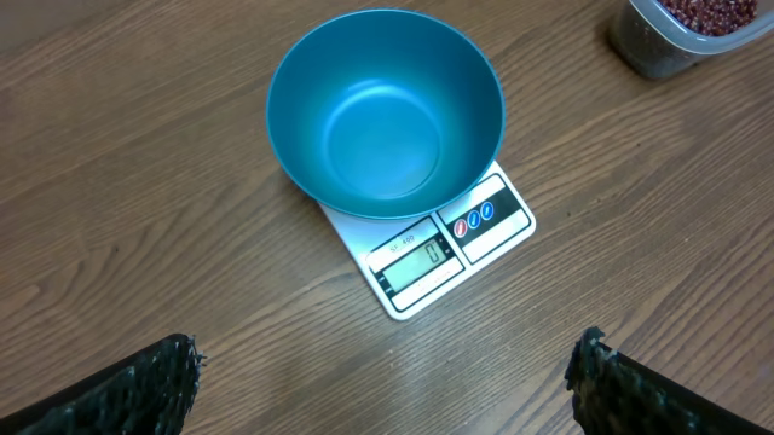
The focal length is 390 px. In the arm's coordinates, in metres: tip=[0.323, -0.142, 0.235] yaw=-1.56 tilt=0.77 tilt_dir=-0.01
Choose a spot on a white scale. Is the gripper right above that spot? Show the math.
White scale: at (417, 254)
Spot straight below the gripper: (380, 350)
Offset right in the image ≈ 0.030 m
Offset up in the image ≈ 0.077 m
Image right, in the arm's axes = (cos(yaw), sin(yaw)) = (cos(-1.56), sin(-1.56)) = (0.011, -1.000)
Image up, in the arm's axes = (-sin(yaw), cos(yaw)) = (1.000, 0.011)
Move = offset right × image right + offset up × image up = 0.030 × (0.011, -1.000) + 0.077 × (1.000, 0.011) = (0.077, -0.029) m
Goal = tip + move = (0.323, -0.142) + (0.077, -0.029) = (0.400, -0.171) m
Length of the move = √(0.077² + (-0.029)²) = 0.082 m
Lined up (within 0.02 m)? 0.082 ≥ 0.02, so no
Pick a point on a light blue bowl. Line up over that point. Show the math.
Light blue bowl: at (385, 102)
Spot straight below the gripper: (380, 350)
Offset right in the image ≈ 0.000 m
Offset up in the image ≈ 0.209 m
Image right, in the arm's axes = (cos(yaw), sin(yaw)) = (cos(-1.56), sin(-1.56)) = (0.011, -1.000)
Image up, in the arm's axes = (-sin(yaw), cos(yaw)) = (1.000, 0.011)
Move = offset right × image right + offset up × image up = 0.000 × (0.011, -1.000) + 0.209 × (1.000, 0.011) = (0.209, 0.002) m
Goal = tip + move = (0.323, -0.142) + (0.209, 0.002) = (0.532, -0.140) m
Length of the move = √(0.209² + 0.002²) = 0.209 m
Already lined up (within 0.02 m)? 0.209 ≥ 0.02, so no
